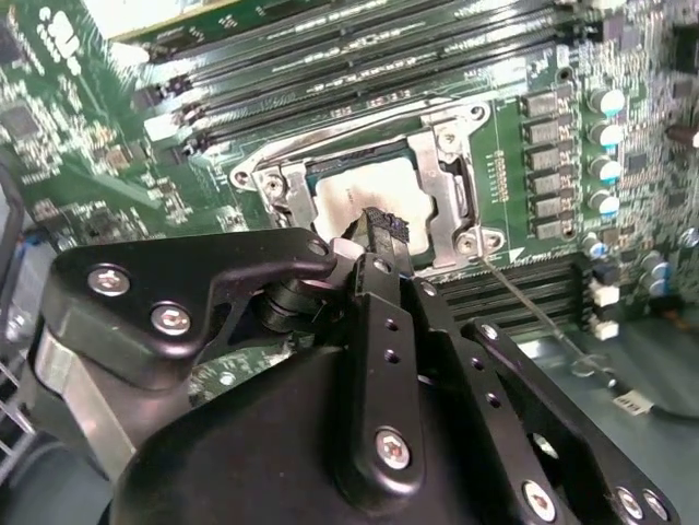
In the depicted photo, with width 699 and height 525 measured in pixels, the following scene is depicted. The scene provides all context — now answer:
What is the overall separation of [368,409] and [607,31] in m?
0.135

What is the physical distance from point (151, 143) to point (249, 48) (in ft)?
0.180

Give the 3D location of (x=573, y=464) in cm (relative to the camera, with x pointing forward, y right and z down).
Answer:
(8.9, 4.7, 4.2)

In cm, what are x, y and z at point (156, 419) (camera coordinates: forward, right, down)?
(6.4, -2.8, 2.4)

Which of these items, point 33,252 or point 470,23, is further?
point 33,252

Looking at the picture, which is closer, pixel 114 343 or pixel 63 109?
pixel 114 343

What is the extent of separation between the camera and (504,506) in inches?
2.51

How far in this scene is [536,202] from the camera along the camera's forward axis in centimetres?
17.2

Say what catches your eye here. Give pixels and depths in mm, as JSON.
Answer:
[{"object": "thin locking lever", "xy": [535, 312], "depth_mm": 204}, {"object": "cpu cover", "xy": [443, 187], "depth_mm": 165}]

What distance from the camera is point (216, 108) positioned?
158 millimetres

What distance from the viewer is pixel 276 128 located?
16.3 cm

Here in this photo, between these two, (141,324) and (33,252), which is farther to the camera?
(33,252)

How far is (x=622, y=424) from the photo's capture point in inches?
6.87

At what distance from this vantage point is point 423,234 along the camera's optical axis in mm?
179

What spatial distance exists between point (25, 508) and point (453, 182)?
26.5cm

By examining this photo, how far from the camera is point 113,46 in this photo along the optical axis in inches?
5.92

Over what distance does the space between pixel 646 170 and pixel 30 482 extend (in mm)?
338

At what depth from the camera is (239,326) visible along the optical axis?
10.3 centimetres
